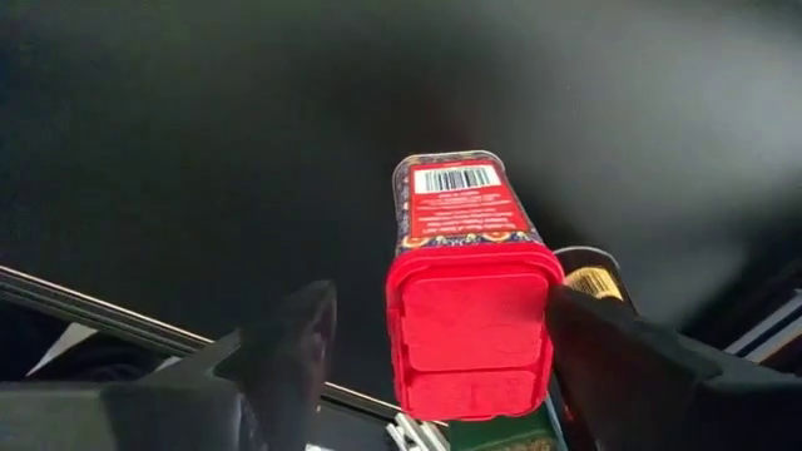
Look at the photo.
1. How wide is the red spice container @ (473,298) where the fingers would close on it? (Unit: cm) Round it.
Best guess: 4 centimetres.
2. Along its longest axis, how long is the red spice container @ (473,298)? (Unit: cm) Round it.
10 centimetres, roughly.
3. what is distance of the red spice container @ (473,298) to the camera
(Unit: cm) Round it.
10 centimetres or so.
